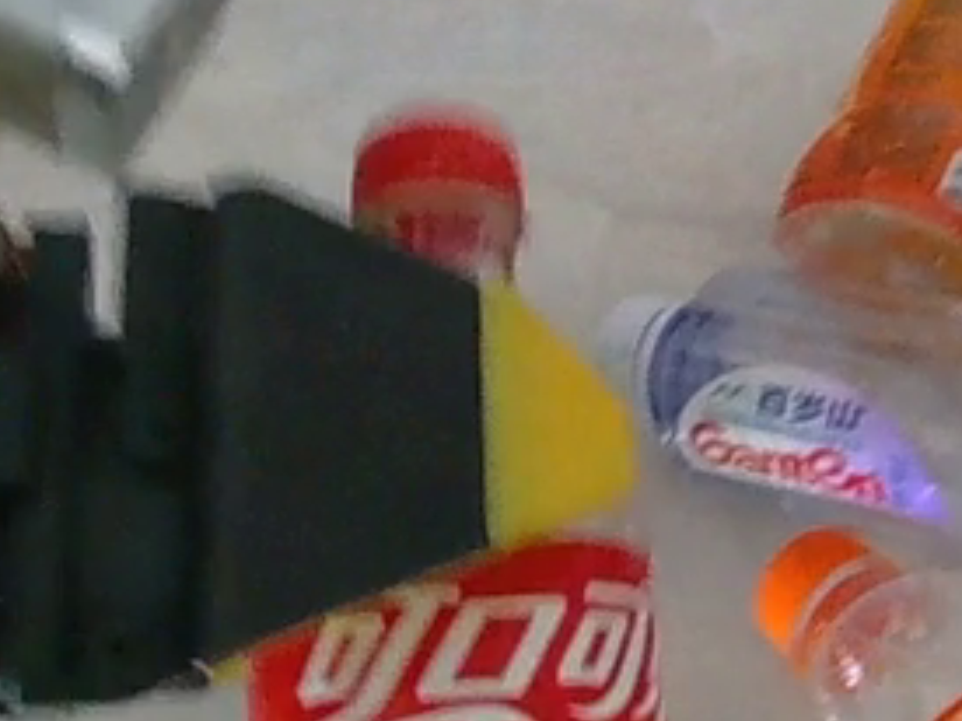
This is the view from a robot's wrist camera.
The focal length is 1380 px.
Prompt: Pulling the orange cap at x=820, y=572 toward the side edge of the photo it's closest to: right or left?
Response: right

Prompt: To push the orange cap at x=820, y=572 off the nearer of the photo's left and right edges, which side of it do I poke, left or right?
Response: left

